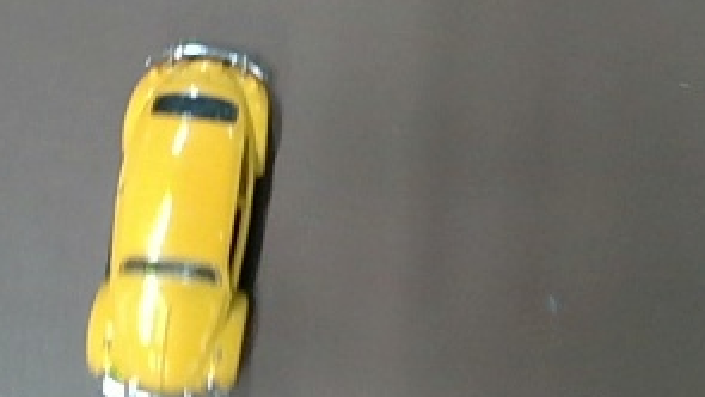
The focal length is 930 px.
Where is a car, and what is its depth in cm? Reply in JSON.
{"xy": [180, 230], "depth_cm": 28.3}
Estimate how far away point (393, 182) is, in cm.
32.4
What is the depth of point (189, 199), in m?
0.284
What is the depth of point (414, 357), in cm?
31.1
